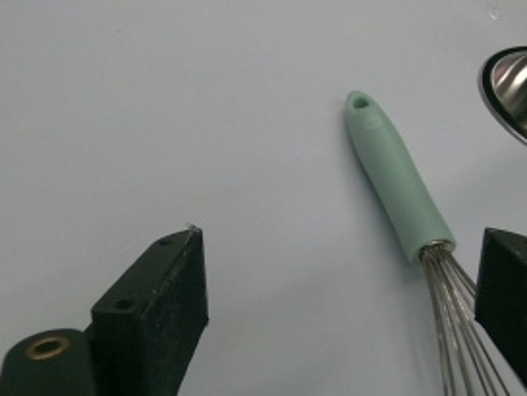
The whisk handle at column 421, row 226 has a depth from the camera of 18.7 centimeters.
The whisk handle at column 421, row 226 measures 2.2 centimeters across.
